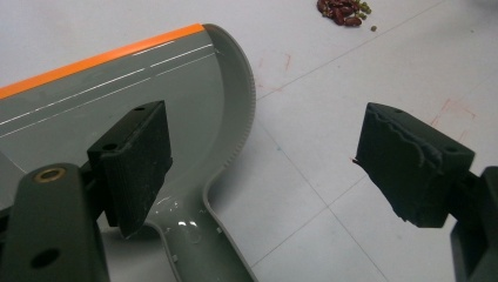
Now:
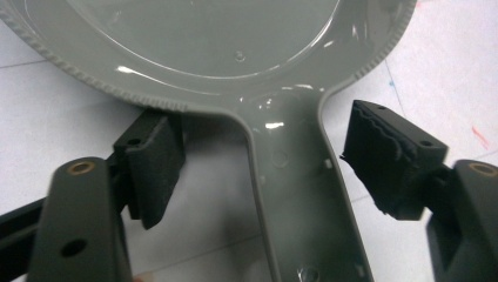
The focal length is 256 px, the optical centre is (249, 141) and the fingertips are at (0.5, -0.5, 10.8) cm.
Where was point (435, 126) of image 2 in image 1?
[322, 166]
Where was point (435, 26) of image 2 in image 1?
[297, 99]
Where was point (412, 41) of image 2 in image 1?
[284, 115]
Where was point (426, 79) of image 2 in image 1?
[303, 136]
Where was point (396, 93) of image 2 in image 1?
[284, 154]
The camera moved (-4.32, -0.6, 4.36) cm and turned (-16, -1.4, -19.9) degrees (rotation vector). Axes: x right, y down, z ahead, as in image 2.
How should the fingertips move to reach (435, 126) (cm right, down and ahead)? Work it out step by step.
Same point in image 1: (322, 166)
Lens distortion: small
Without the rotation = (322, 166) rotated by (16, 1.4, 19.9) degrees = (328, 120)
Disparity in x = 328 - 435 = -107 px
Pixels from centre = 328 - 249 = 79 px
Depth = (focal length * move right - pixels from centre * move ahead) / disparity = (256 * (-4.32) - 79 * 4.36) / (-107) = (-1105.92 - 344.44) / (-107) = -1450.36 / (-107) = 13.6 cm
Right of the camera = (x - centre x) * depth / focal length = (435 - 249) * 13.6 / 256 = 9.9 cm
Down from the camera = (y - centre y) * depth / focal length = (126 - 141) * 13.6 / 256 = -0.8 cm
From the fingertips = (right, down, depth) - fingertips = (9.9, -0.8, 13.6) - (0.5, -0.5, 10.8) = (9.4, -0.3, 2.8) cm
If I closed now, would that point be between the fingertips? no
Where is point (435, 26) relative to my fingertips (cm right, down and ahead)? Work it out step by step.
Same point in image 1: (297, 99)
Lens distortion: small
Without the rotation = (297, 99) rotated by (16, 1.4, 19.9) degrees = (333, 44)
Disparity in x = 333 - 435 = -102 px
Pixels from centre = 333 - 249 = 84 px
Depth = (focal length * move right - pixels from centre * move ahead) / disparity = (256 * (-4.32) - 84 * 4.36) / (-102) = (-1105.92 - 366.24) / (-102) = -1472.16 / (-102) = 14.4 cm
Right of the camera ≈ 10.6 cm
Down from the camera ≈ -6.6 cm
From the fingertips = (right, down, depth) - fingertips = (10.6, -6.6, 14.4) - (0.5, -0.5, 10.8) = (10.1, -6.1, 3.6) cm
If I closed now, would that point be between the fingertips? no
